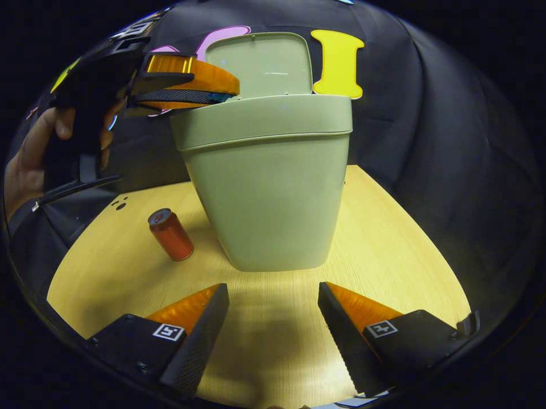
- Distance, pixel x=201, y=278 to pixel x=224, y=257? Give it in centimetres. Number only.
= 6.6
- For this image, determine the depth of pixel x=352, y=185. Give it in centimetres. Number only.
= 48.8
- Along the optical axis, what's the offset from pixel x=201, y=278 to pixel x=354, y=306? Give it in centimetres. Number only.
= -19.1
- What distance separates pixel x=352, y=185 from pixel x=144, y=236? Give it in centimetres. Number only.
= 60.9
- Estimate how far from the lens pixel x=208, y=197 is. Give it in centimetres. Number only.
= 20.2
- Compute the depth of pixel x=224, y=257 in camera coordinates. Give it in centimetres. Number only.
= 32.9
